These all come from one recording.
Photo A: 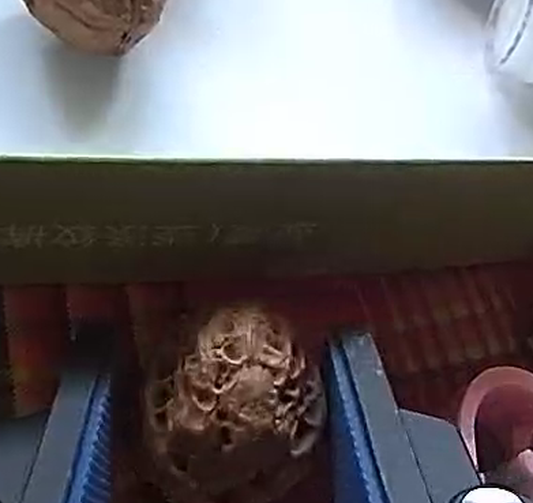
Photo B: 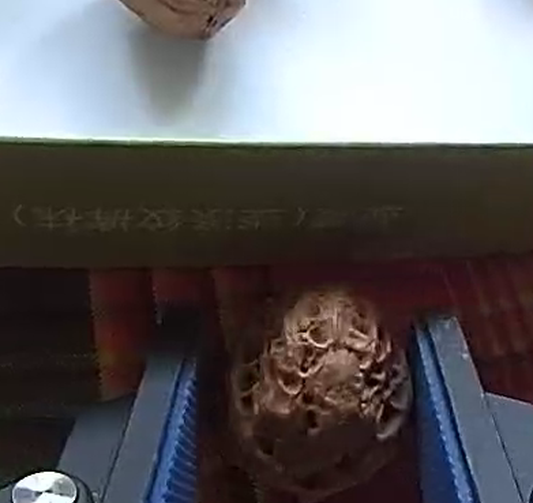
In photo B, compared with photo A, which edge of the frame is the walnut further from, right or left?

left

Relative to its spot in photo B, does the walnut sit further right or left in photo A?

left

